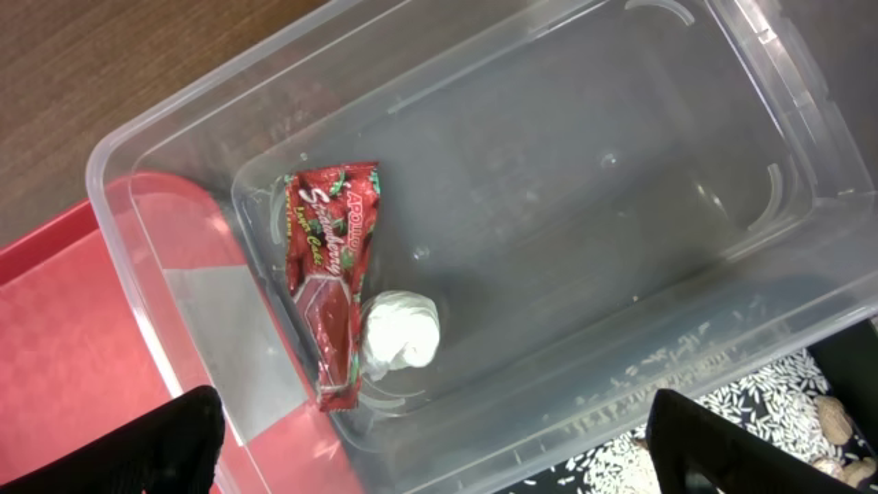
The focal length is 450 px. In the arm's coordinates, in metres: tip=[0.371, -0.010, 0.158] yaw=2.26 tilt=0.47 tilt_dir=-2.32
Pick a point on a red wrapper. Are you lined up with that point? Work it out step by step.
Red wrapper: at (334, 192)
Spot straight below the gripper: (456, 315)
Gap right in the image ≈ -0.071 m
Gap up in the image ≈ 0.071 m
Image right, in the arm's axes = (cos(yaw), sin(yaw)) = (cos(2.26), sin(2.26)) = (-0.636, 0.772)
Image up, in the arm's axes = (-sin(yaw), cos(yaw)) = (-0.772, -0.636)
Move = gap right × image right + gap up × image up = -0.071 × (-0.636, 0.772) + 0.071 × (-0.772, -0.636) = (-0.010, -0.100) m
Goal = tip + move = (0.371, -0.010) + (-0.010, -0.100) = (0.361, -0.110) m
Length of the move = √((-0.010)² + (-0.100)²) = 0.100 m
Lined up (within 0.02 m)? 0.100 ≥ 0.02, so no
